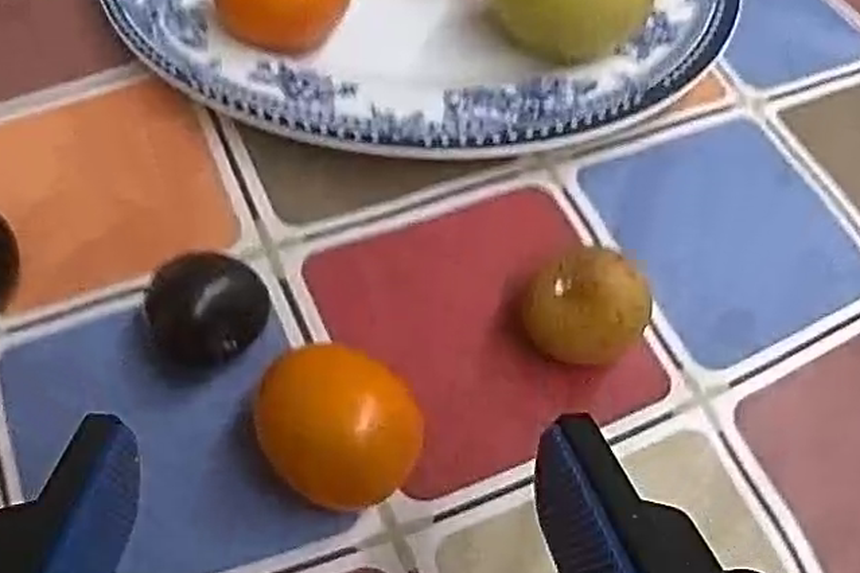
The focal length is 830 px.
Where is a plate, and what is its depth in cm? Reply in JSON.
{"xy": [417, 73], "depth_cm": 23.2}
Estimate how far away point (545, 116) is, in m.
0.210
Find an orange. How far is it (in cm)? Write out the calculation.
Position in the image: (335, 418)
Edge pixels: (262, 376), (408, 473)
Size in pixels = sqrt((408 - 262)**2 + (473 - 376)**2) = 175 px
Real size ~ 3.3 cm
Distance = focal length * real size / size in pixels = 830 * 3.3 / 175 = 15.7 cm
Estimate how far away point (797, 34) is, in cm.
25.0
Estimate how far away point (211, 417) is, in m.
0.175
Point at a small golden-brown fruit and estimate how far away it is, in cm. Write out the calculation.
Position in the image: (590, 303)
Edge pixels: (537, 349), (636, 267)
Size in pixels = sqrt((636 - 537)**2 + (349 - 267)**2) = 129 px
Real size ~ 2.7 cm
Distance = focal length * real size / size in pixels = 830 * 2.7 / 129 = 17.4 cm
